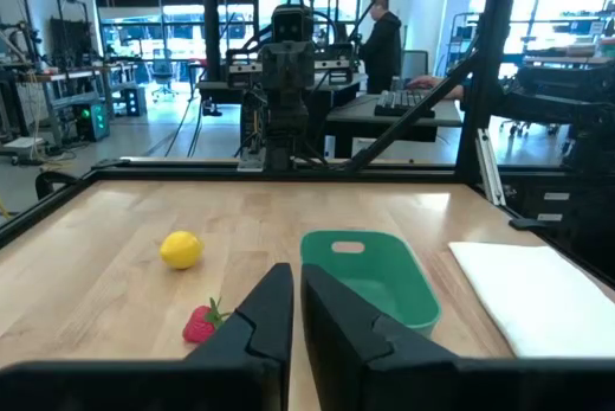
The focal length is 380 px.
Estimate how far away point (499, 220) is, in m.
0.56
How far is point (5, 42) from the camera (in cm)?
330.8
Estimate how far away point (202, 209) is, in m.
0.60
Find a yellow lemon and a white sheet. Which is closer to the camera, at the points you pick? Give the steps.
Yellow lemon: at (181, 249), depth ≈ 42.4 cm
White sheet: at (560, 320), depth ≈ 34.1 cm
Compare the depths: 34.1 < 42.4
Closer: white sheet
